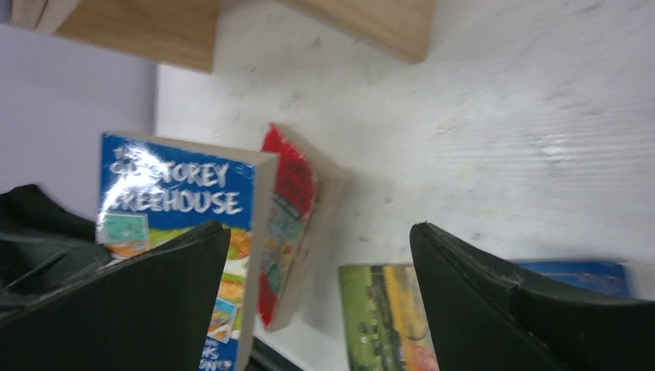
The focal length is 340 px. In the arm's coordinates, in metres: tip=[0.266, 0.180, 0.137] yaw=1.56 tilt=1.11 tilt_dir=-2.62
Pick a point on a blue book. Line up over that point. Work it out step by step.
Blue book: pixel (599, 276)
Where the gripper would land: (454, 211)
Error right in the image ≈ 0.084 m
Error up in the image ≈ -0.031 m
Image right, in the arm's axes = (cos(yaw), sin(yaw)) = (cos(1.56), sin(1.56)) = (0.011, 1.000)
Image up, in the arm's axes = (-sin(yaw), cos(yaw)) = (-1.000, 0.011)
Move = error right × image right + error up × image up = 0.084 × (0.011, 1.000) + (-0.031) × (-1.000, 0.011) = (0.032, 0.084) m
Target = tip + move = (0.266, 0.180) + (0.032, 0.084) = (0.298, 0.264) m
Distance to move = √(0.032² + 0.084²) = 0.090 m
Lined up to begin with (within 0.02 m)? 0.090 ≥ 0.02, so no
